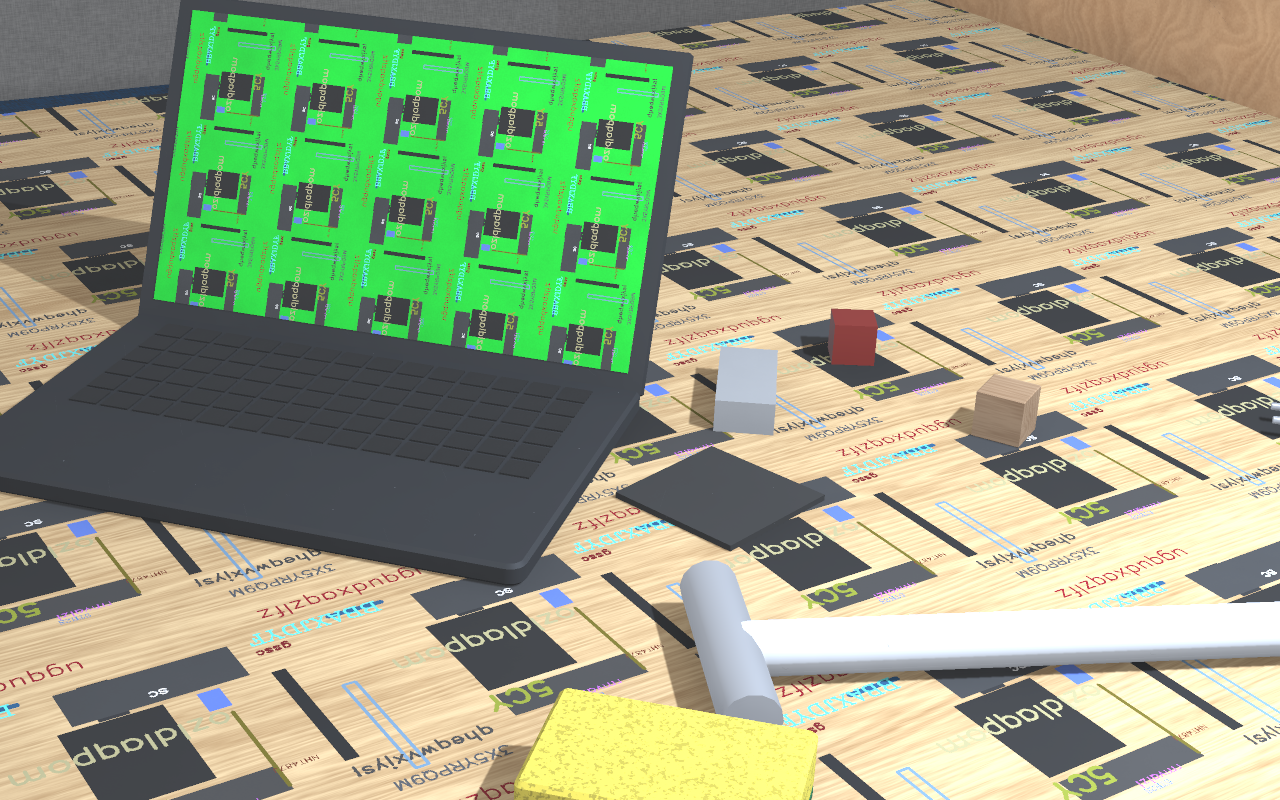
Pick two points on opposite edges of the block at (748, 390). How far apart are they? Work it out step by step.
Physical size ≈ 3.3 cm
Edge pixels: (716, 388), (775, 392)
Size in pixels = √((775 − 716)² + (392 − 388)²) = 59 px
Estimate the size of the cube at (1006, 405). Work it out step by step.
Physical size ≈ 3.6 cm
Edge pixels: (997, 441), (1013, 379)
Size in pixels = √((1013 − 997)² + (441 − 379)²) = 64 px
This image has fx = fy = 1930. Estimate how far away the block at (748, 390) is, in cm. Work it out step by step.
Depth = focal length × physical size / size in pixels = 1930 × 3.3 / 59 = 107.9 cm
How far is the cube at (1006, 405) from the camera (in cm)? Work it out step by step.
Depth = focal length × physical size / size in pixels = 1930 × 3.6 / 64 = 108.6 cm
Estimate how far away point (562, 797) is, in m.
0.72
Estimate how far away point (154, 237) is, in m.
1.16
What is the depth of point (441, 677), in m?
0.84
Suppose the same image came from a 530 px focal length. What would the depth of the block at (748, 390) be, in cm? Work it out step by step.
Depth = focal length × physical size / size in pixels = 530 × 3.3 / 59 = 29.6 cm
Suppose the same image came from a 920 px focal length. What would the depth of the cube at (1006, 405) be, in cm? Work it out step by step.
Depth = focal length × physical size / size in pixels = 920 × 3.6 / 64 = 51.8 cm
